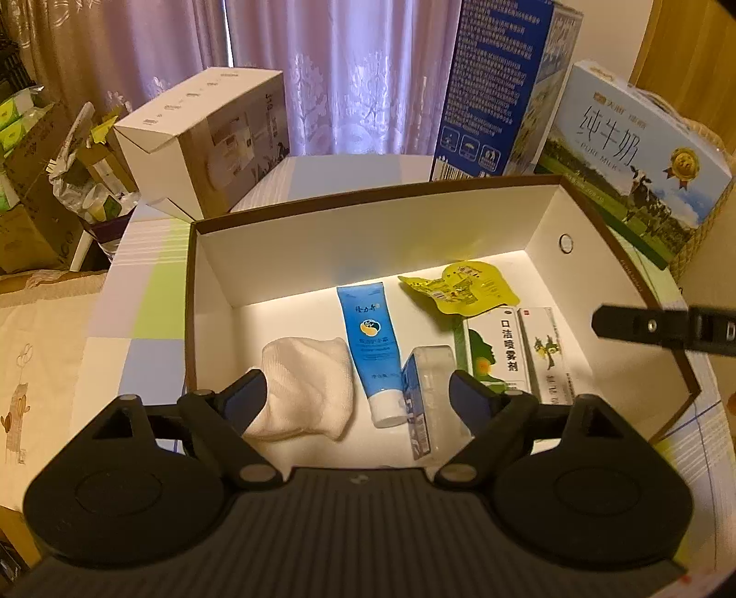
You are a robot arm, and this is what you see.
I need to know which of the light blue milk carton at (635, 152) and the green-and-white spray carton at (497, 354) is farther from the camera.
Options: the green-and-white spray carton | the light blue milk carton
the light blue milk carton
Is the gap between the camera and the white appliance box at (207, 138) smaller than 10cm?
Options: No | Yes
No
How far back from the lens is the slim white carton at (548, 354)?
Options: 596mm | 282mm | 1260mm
282mm
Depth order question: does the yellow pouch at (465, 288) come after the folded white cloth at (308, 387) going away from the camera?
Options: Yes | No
Yes
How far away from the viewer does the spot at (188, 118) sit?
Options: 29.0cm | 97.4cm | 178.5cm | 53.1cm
29.0cm
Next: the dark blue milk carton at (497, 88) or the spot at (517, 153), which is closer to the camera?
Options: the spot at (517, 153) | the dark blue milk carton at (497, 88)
the dark blue milk carton at (497, 88)
